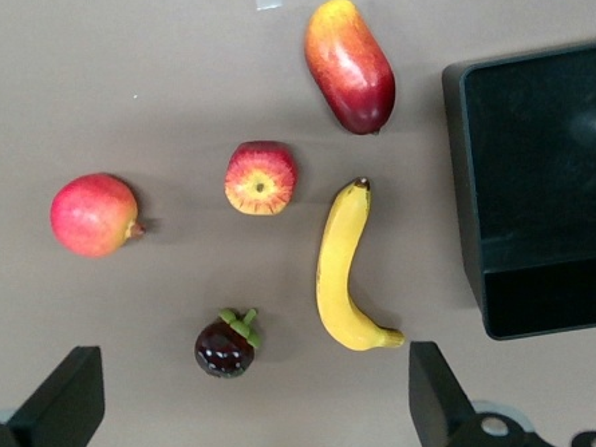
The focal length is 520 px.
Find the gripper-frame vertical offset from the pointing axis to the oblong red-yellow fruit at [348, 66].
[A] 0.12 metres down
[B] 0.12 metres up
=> [B] 0.12 metres up
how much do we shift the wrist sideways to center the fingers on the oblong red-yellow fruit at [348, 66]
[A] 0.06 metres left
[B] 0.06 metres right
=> [B] 0.06 metres right
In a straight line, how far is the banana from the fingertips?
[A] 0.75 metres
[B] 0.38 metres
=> [B] 0.38 metres
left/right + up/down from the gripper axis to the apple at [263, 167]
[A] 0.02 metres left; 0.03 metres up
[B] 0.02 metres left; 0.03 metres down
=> [A] 0.02 metres left; 0.03 metres up
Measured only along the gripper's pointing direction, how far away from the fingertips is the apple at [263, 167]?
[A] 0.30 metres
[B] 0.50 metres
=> [A] 0.30 metres
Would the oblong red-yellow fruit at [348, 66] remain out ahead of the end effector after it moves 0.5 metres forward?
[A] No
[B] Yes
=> [A] No
